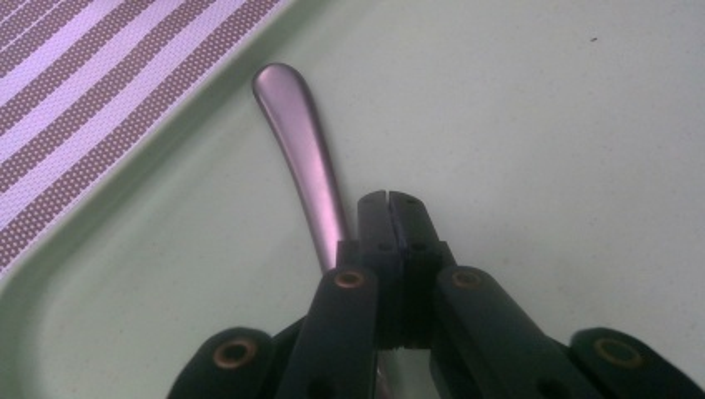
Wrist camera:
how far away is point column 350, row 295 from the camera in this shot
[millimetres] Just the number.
66

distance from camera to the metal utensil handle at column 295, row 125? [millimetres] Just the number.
123

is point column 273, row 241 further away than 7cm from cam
Yes

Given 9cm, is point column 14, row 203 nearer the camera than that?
No

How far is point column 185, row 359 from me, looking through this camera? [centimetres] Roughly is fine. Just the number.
11

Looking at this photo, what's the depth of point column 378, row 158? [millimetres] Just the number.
123

